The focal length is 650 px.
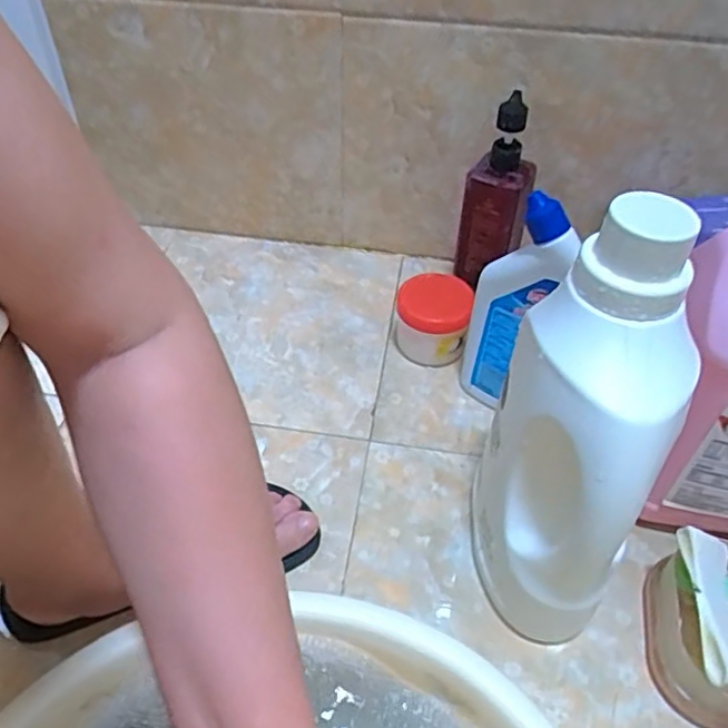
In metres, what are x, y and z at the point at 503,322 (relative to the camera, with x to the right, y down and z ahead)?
(0.129, -0.039, 0.605)

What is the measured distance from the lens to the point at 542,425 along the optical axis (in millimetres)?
399

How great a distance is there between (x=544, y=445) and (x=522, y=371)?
2.11 inches

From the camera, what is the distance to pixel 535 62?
2.167ft

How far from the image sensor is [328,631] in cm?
37.9

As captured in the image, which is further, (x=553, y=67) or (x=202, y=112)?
(x=202, y=112)

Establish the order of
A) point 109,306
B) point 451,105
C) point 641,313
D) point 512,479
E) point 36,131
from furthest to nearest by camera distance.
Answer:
point 451,105 > point 512,479 > point 641,313 > point 109,306 > point 36,131

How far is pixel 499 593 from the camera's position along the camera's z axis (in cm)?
50.6

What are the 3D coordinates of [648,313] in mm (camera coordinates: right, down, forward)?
(156, -28, 358)

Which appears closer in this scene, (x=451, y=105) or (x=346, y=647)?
(x=346, y=647)

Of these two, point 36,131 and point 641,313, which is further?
point 641,313

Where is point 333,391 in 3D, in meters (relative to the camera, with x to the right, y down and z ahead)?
(-0.032, 0.028, 0.677)

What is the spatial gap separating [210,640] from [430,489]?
1.146ft

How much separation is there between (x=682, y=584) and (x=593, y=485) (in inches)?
7.16

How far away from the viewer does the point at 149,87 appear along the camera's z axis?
727 mm

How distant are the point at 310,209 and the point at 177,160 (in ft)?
0.554

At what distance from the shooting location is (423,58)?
0.673m

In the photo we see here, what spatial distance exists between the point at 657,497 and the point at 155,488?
42.2cm

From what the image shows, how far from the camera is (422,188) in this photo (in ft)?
2.560

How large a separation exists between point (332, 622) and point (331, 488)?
22.7cm

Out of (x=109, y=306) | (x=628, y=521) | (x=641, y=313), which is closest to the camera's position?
(x=109, y=306)

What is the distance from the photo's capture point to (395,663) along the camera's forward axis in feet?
1.228

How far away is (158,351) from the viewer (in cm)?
27.2
